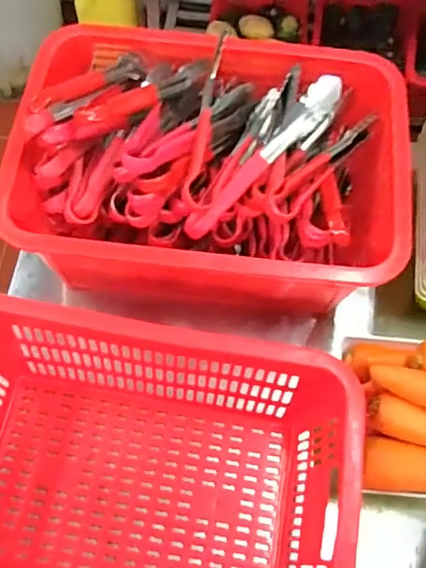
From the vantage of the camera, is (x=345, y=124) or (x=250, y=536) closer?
(x=250, y=536)

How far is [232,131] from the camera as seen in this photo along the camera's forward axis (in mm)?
712

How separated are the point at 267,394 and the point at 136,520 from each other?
21.9 cm

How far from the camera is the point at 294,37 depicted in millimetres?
1723

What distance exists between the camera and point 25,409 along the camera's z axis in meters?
0.671

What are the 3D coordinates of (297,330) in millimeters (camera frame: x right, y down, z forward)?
(121, 73, 780)

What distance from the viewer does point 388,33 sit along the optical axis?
1.844 metres

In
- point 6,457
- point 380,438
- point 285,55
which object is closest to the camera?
point 380,438

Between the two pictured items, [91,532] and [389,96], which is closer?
[91,532]

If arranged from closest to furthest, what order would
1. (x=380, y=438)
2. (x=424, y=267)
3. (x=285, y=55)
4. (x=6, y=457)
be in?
(x=380, y=438) → (x=6, y=457) → (x=424, y=267) → (x=285, y=55)

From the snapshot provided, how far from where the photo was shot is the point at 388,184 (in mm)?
680

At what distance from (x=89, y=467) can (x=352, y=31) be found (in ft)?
5.728

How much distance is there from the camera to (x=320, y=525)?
1.808ft

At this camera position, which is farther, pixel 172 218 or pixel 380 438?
pixel 172 218

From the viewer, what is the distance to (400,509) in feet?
2.106

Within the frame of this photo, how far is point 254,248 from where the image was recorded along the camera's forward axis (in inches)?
27.61

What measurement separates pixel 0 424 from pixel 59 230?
0.259 meters

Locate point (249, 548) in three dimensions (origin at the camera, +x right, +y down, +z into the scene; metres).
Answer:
(0.043, 0.318, 0.606)

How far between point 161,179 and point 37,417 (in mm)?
331

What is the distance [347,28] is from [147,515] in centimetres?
178.5

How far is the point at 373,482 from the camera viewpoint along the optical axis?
58.9 cm

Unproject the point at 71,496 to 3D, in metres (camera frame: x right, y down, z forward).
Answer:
(-0.173, 0.260, 0.621)

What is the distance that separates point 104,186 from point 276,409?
0.345m
